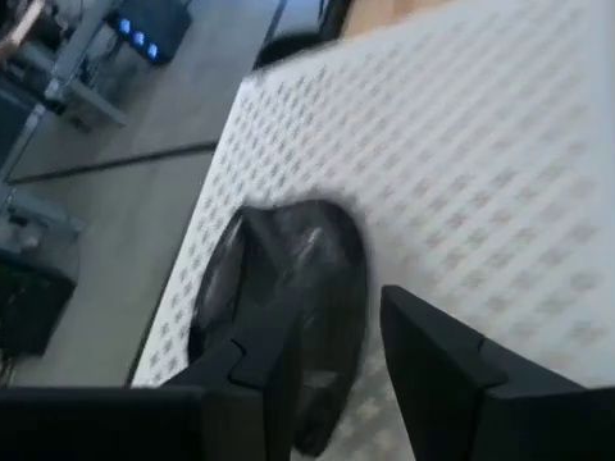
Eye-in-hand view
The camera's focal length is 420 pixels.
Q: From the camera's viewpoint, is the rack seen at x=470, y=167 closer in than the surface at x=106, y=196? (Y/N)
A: Y
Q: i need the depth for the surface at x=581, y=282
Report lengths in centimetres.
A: 12.2 cm
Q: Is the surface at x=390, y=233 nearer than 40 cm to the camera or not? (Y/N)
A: Y
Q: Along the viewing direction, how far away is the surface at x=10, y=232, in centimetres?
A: 276.3 cm
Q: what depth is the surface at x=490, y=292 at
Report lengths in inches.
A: 5.4 in
